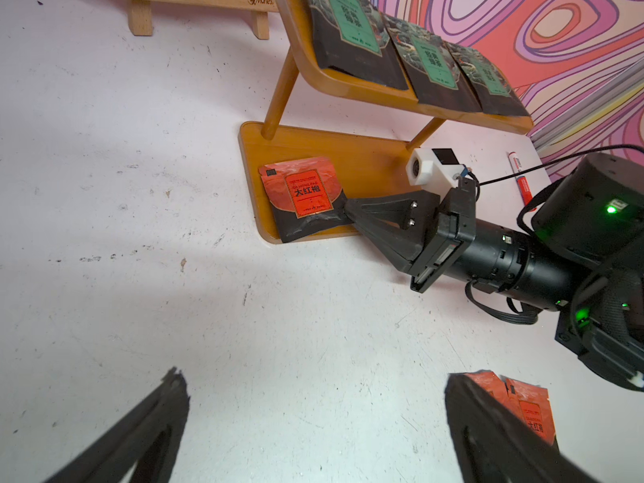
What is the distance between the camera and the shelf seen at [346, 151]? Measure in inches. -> 13.8 inches.
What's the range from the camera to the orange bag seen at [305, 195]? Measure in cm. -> 27.0 centimeters.
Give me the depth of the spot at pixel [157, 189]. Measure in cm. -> 23.0 centimeters.
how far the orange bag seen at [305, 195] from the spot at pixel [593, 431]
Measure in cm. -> 48.8 centimeters.
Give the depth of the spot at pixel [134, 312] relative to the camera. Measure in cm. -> 19.0 centimeters.
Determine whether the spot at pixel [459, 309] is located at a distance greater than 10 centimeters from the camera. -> Yes.
